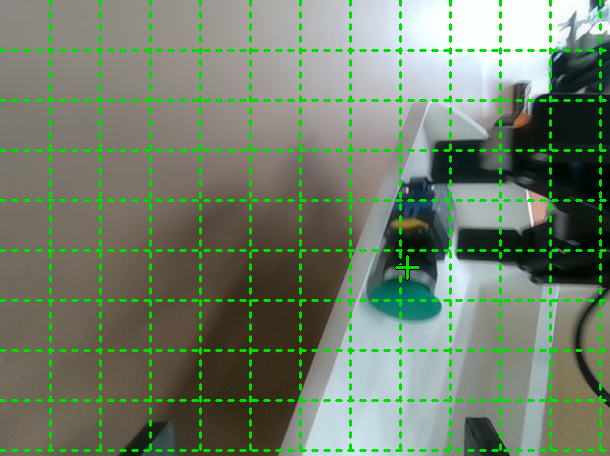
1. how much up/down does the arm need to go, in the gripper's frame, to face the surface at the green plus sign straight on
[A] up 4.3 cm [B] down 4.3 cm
[A] up 4.3 cm
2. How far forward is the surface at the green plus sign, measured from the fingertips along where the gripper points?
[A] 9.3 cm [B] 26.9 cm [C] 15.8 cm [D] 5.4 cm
[A] 9.3 cm
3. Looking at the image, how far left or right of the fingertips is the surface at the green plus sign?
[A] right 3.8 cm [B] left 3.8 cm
[A] right 3.8 cm
